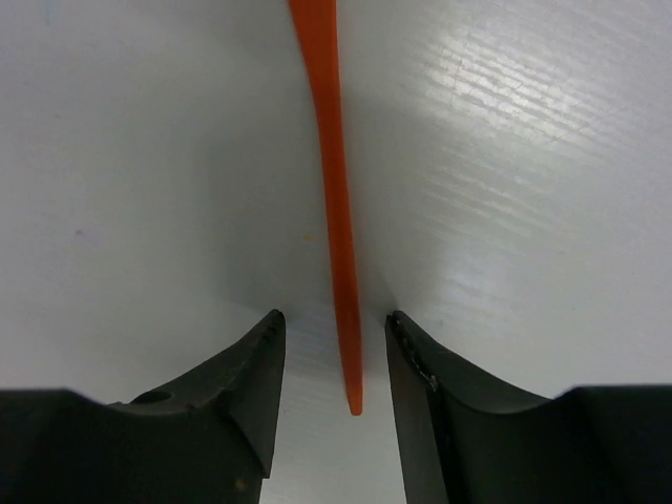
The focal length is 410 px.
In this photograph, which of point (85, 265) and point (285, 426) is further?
point (285, 426)

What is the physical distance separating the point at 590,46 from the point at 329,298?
0.350 feet

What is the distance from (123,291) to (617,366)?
0.19 m

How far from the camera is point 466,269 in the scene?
13.9 cm

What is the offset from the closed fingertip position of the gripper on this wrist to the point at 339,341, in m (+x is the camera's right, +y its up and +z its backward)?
(0.003, -0.008, -0.007)

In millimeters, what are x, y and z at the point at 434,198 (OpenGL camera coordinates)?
(30, 18, -128)

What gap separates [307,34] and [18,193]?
4.26 inches

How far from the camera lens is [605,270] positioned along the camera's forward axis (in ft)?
0.45

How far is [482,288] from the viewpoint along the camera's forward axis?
0.465ft

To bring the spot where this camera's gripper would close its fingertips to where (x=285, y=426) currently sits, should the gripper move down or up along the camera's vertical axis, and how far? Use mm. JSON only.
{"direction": "down", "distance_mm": 51}

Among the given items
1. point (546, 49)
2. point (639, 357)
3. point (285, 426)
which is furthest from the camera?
point (285, 426)

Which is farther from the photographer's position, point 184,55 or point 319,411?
point 319,411

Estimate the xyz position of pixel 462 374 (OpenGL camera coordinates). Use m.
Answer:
(0.027, -0.025, -0.087)

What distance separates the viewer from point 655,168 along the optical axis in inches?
4.68

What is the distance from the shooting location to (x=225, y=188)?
131 mm

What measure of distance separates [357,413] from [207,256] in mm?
89

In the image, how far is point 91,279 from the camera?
0.495 feet

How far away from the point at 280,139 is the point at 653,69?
4.02 inches

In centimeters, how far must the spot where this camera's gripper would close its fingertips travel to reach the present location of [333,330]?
0.7

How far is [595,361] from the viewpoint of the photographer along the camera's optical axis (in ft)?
0.51

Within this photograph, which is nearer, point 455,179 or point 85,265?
point 455,179

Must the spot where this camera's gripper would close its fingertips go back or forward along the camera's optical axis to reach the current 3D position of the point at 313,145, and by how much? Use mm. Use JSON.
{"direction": "back", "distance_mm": 26}

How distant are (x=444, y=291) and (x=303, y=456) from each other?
0.352 feet

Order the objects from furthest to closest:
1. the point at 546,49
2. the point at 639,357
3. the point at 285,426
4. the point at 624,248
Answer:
the point at 285,426 > the point at 639,357 > the point at 624,248 > the point at 546,49

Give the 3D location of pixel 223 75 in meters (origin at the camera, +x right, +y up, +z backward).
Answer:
(-0.032, 0.051, -0.114)

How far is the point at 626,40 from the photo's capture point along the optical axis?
0.342 feet

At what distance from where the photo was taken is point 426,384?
81mm
